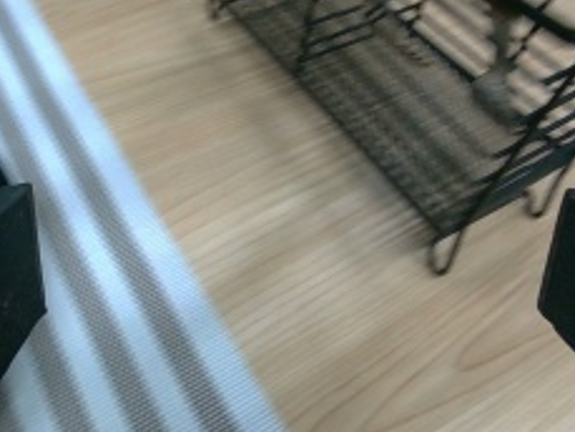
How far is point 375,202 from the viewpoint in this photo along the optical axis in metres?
0.265

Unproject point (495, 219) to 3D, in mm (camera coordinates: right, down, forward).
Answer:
(98, 1, 267)

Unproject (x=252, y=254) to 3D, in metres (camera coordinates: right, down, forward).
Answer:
(-0.016, 0.017, 0.242)

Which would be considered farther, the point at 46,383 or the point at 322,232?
the point at 322,232

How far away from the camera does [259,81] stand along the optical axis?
301 mm

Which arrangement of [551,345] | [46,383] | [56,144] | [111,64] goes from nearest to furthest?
[46,383], [551,345], [56,144], [111,64]

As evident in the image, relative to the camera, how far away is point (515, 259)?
10.11 inches

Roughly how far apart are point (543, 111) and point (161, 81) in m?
0.196

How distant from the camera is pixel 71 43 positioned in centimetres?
30.1

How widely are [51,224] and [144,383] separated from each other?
85mm

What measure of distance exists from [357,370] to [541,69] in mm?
221

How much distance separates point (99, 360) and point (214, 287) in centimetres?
5.4

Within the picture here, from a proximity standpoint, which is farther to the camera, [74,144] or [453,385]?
[74,144]

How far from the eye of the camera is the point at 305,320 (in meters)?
0.229

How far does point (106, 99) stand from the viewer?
282 mm

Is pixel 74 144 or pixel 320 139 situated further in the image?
pixel 320 139

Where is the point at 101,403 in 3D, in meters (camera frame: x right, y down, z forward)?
(-0.070, 0.070, 0.201)

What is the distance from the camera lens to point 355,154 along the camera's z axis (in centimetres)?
28.0

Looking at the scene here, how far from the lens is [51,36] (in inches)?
11.92

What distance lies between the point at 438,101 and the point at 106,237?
0.624ft

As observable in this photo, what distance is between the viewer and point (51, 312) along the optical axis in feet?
0.711

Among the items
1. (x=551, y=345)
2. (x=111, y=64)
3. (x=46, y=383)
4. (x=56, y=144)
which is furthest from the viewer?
(x=111, y=64)

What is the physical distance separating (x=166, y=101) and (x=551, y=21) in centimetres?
19.4
